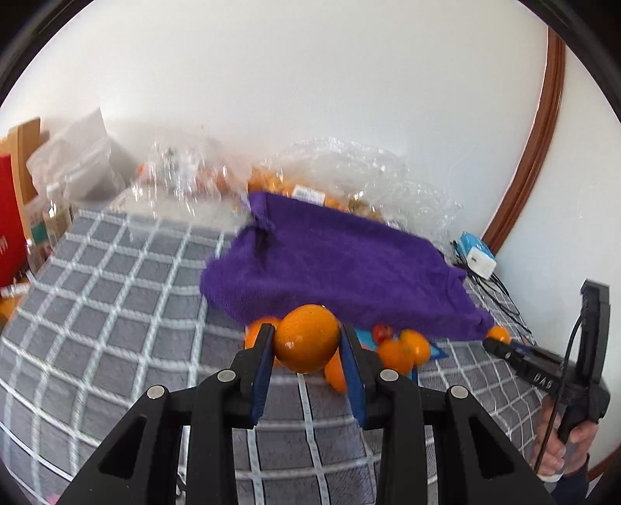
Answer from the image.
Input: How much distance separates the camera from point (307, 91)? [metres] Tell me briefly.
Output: Along the camera's viewing axis, point (307, 91) is 0.380 metres out.
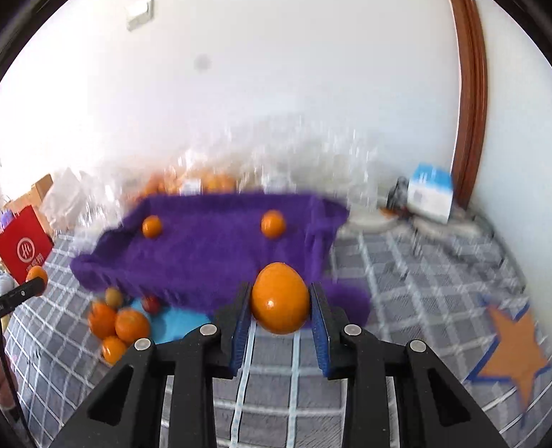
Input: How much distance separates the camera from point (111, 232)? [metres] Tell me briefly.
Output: Along the camera's viewing axis, point (111, 232) is 0.289 metres out.
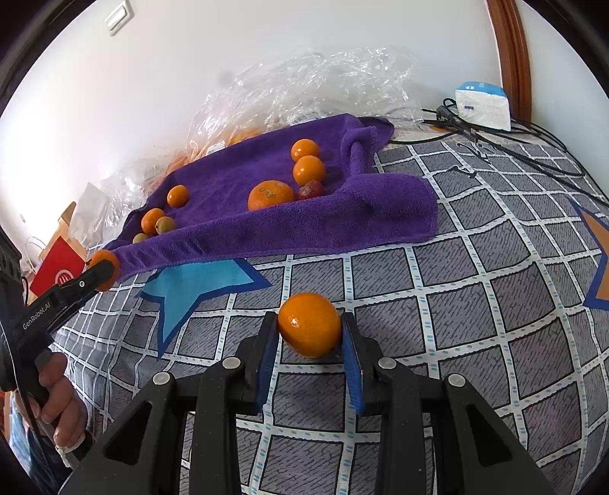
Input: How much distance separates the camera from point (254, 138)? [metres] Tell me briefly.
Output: Along the camera's viewing axis, point (254, 138) is 0.310 metres out.
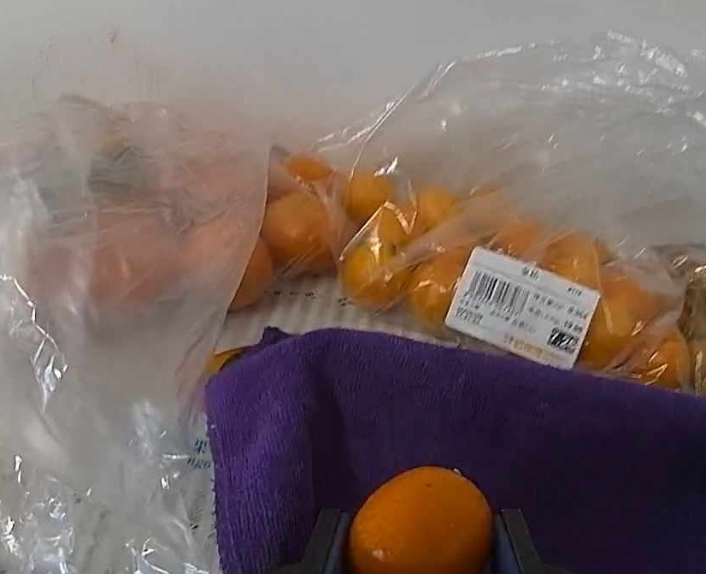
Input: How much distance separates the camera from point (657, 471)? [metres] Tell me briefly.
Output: Along the camera's viewing axis, point (657, 471) is 0.162 metres out.
